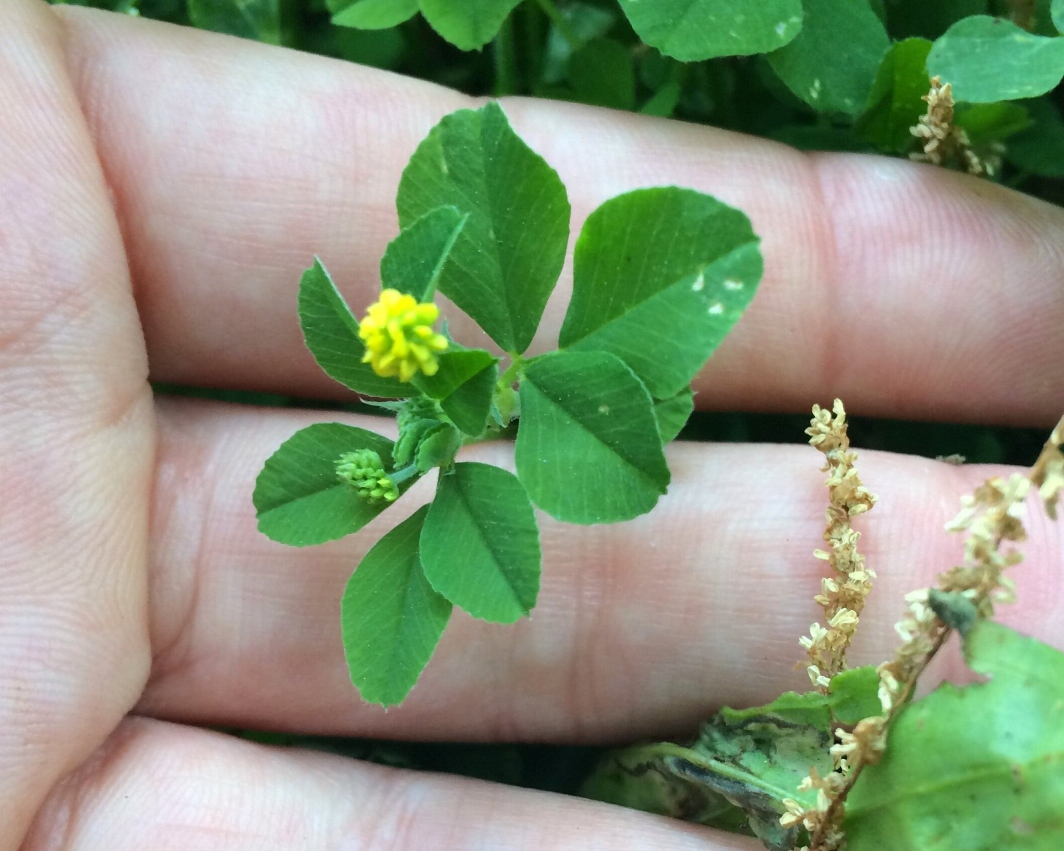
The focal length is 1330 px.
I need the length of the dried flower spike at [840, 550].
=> 21 millimeters
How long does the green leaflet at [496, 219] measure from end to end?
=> 16 millimeters
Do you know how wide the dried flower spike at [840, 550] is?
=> 3 millimeters
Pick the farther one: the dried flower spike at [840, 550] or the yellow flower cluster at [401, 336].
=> the dried flower spike
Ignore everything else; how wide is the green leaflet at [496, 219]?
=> 11 millimeters
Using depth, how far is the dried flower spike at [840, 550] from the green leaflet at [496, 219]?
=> 36 millimeters
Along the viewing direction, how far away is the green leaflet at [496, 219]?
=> 85 millimeters
